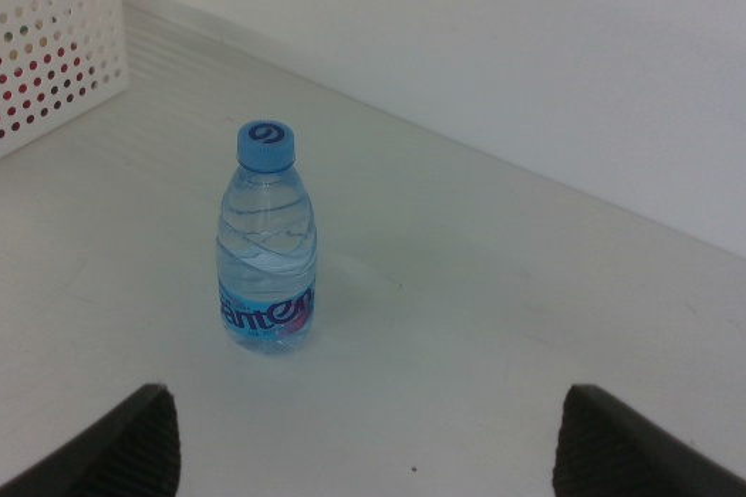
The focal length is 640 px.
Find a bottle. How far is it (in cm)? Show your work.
Location: (267, 226)
Edges: (218, 237), (316, 237)
Apparent size = 316 − 218 = 98 px
Real size ≈ 6.1 cm
Depth = focal length × real size ÷ apparent size = 640 × 6.1 ÷ 98 = 39.8 cm
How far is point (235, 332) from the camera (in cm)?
45.3
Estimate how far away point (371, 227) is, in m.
0.558
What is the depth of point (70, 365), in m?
0.442
